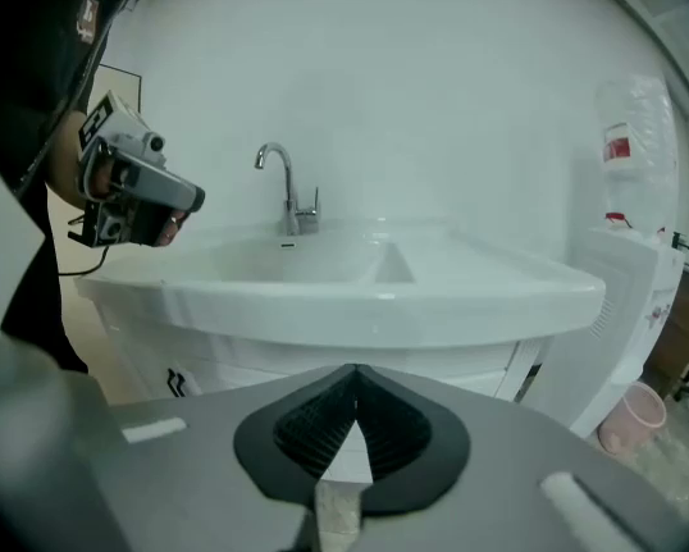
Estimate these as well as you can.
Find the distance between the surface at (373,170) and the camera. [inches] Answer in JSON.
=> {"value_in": 21.8}
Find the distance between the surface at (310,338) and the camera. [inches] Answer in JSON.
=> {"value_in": 6.3}
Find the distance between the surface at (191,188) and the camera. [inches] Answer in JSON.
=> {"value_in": 5.6}
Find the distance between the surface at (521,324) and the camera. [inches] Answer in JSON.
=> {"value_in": 4.9}
